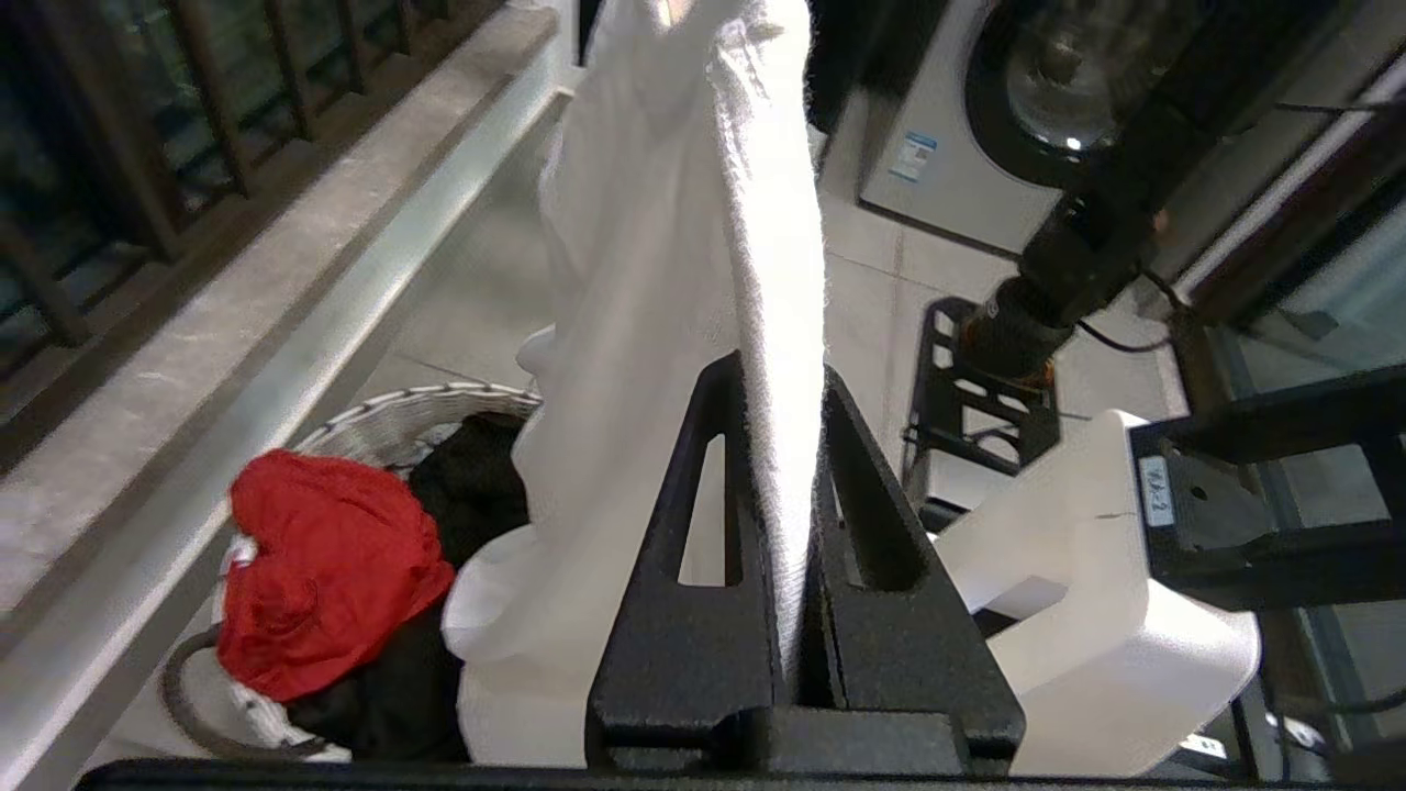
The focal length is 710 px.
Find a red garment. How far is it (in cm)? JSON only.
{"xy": [348, 569], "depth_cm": 57.2}
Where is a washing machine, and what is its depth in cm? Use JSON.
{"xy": [1037, 75], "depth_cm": 141.9}
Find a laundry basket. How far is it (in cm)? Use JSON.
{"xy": [382, 435], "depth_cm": 72.1}
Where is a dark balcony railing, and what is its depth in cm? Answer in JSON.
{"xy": [188, 102], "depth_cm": 76.4}
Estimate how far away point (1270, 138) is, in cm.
132.6
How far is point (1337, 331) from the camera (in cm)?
135.8
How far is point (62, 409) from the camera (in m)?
0.68
